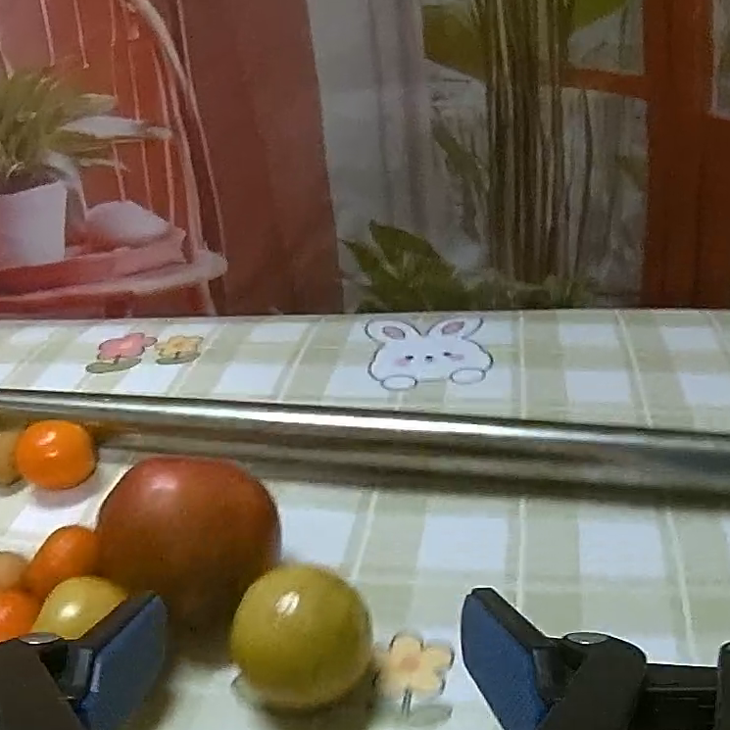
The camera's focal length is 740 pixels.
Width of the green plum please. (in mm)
48
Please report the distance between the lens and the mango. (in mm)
256
